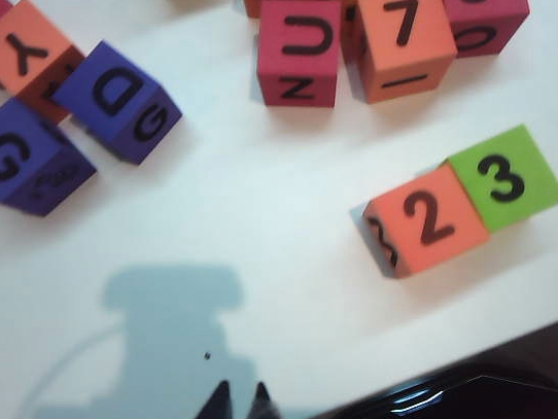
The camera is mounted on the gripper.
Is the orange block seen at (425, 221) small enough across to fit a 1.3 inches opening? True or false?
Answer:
false
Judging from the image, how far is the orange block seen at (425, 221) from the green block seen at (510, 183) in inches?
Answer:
2.1 inches
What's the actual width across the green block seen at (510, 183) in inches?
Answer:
1.9 inches
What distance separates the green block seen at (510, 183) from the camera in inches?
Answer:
10.4 inches
